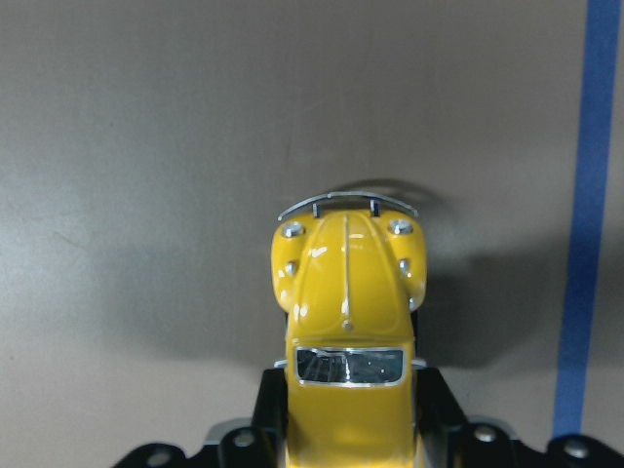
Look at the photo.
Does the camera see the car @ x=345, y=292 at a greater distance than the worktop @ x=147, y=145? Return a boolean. False
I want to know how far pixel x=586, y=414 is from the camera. 16.6 centimetres
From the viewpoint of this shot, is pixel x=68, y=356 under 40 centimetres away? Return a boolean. True
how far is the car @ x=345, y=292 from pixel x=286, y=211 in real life 4.4 centimetres
